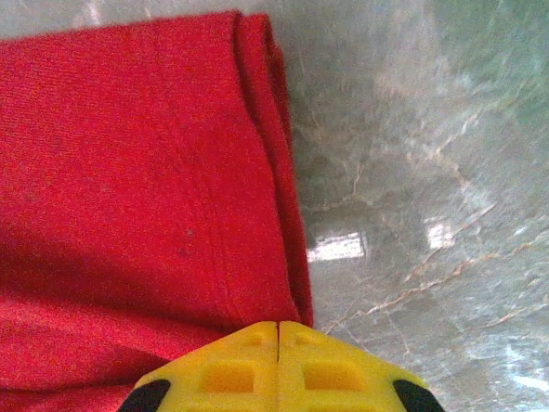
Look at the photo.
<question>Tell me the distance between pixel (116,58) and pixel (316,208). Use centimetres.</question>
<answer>About 6.8 cm</answer>
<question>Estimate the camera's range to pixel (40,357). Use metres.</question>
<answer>About 0.141 m</answer>
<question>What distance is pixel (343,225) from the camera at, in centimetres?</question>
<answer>About 11.2 cm</answer>
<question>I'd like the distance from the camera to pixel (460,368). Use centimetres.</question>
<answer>About 13.3 cm</answer>
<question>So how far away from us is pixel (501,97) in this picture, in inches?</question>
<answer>About 3.5 in</answer>
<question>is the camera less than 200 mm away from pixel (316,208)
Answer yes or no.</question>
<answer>Yes</answer>
